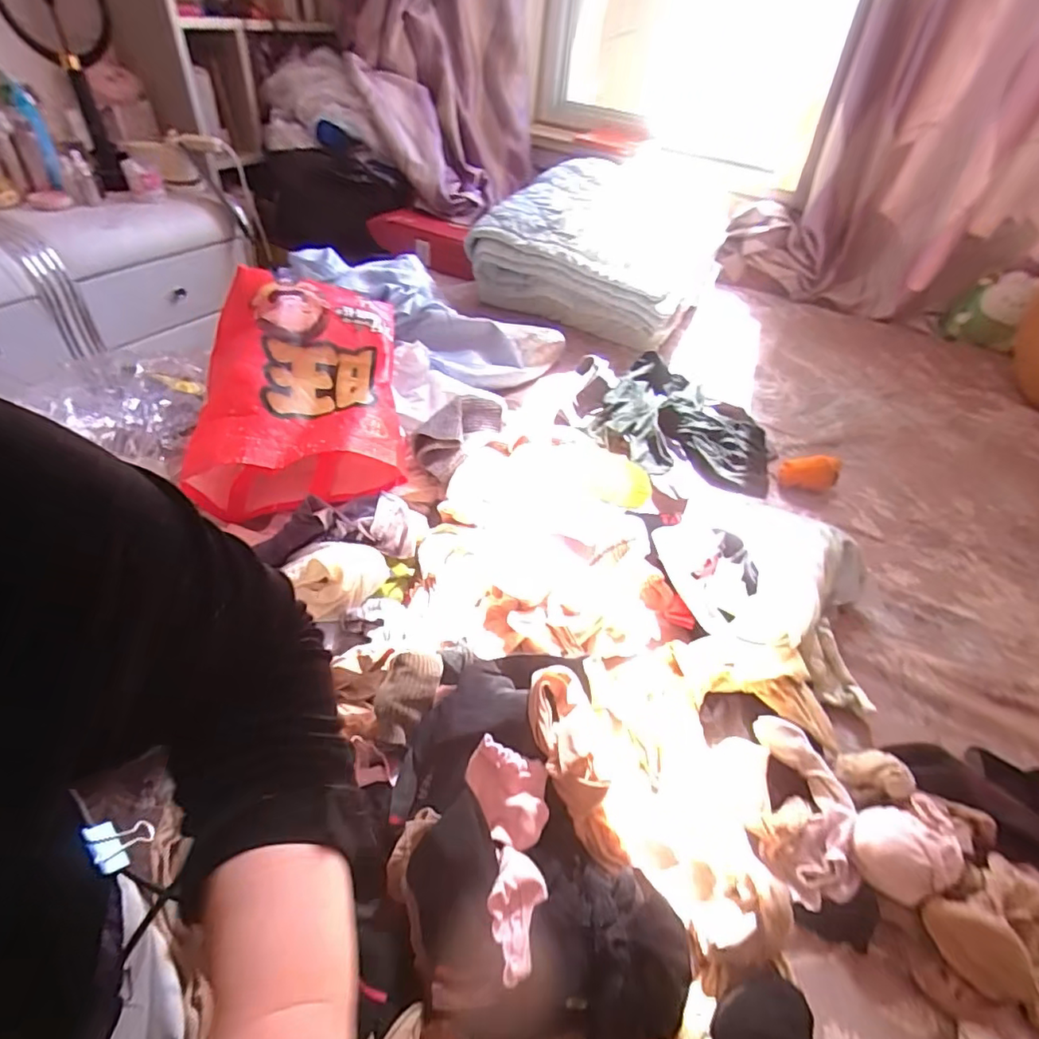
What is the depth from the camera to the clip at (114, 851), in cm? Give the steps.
Edges: (81, 834), (154, 834)
Physical size parallel to the image plane ≈ 4.8 cm
Size in the image = 154 - 81 = 73 px
Focal length ≈ 560 px
Distance from the camera = focal length * physical size / size in the image = 560 * 4.8 / 73 = 36.8 cm
